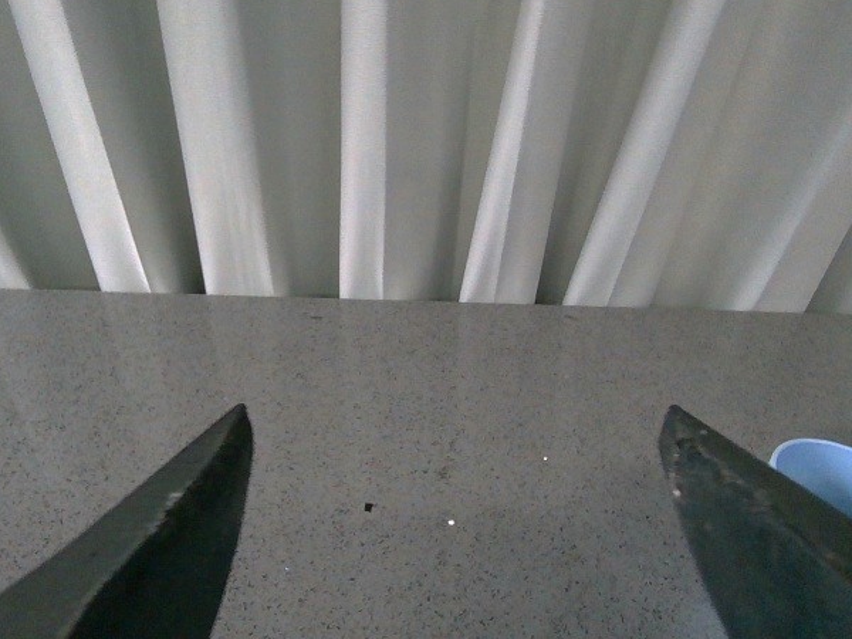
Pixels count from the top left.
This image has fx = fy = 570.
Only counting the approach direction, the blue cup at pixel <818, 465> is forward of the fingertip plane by 6.5 in.
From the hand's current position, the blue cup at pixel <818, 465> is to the right.
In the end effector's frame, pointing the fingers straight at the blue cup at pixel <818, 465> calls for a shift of 9.5 in right and 7.1 in down.
